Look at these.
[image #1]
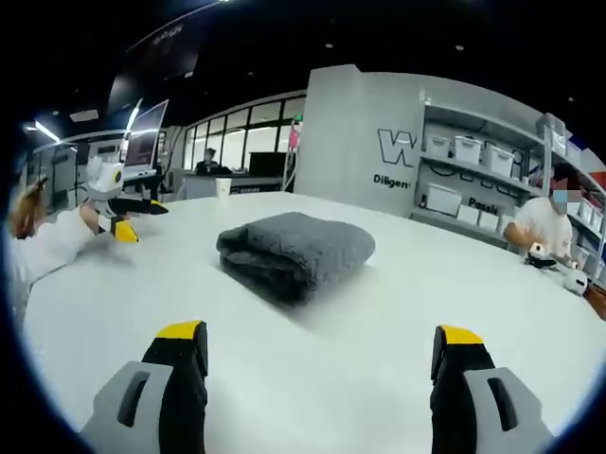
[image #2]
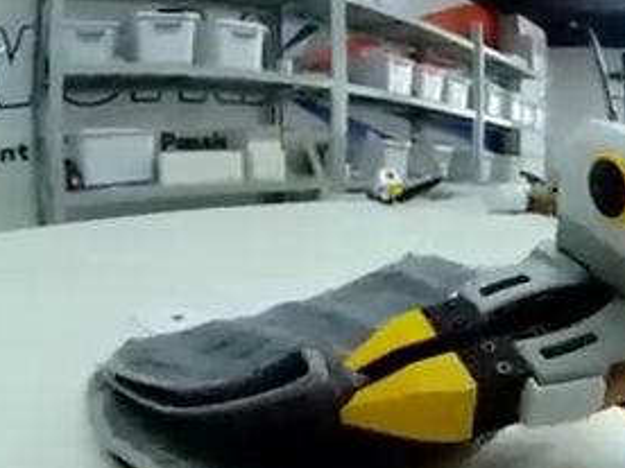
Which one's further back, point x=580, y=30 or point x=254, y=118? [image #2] point x=580, y=30
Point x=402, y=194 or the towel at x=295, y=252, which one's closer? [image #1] towel at x=295, y=252
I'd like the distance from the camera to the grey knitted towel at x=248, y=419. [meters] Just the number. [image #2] 0.16
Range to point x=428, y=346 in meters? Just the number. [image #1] 0.16
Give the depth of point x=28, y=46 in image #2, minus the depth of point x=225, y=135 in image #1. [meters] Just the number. -2.34
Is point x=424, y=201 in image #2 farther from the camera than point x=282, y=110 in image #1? no
